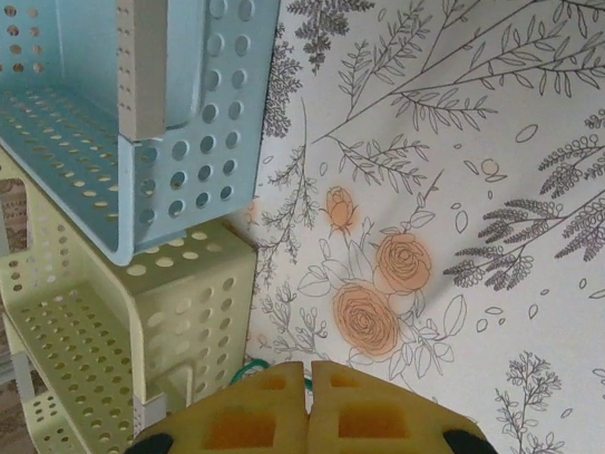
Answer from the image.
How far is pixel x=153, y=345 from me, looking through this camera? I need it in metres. 0.213 m.
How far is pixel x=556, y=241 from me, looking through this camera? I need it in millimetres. 144 mm.
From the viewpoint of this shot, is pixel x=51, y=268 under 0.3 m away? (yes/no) No.
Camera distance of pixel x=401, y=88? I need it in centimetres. 16.8 cm.
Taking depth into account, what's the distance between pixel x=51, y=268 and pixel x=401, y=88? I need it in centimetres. 42.6 cm.
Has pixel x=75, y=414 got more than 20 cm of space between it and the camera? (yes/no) Yes.
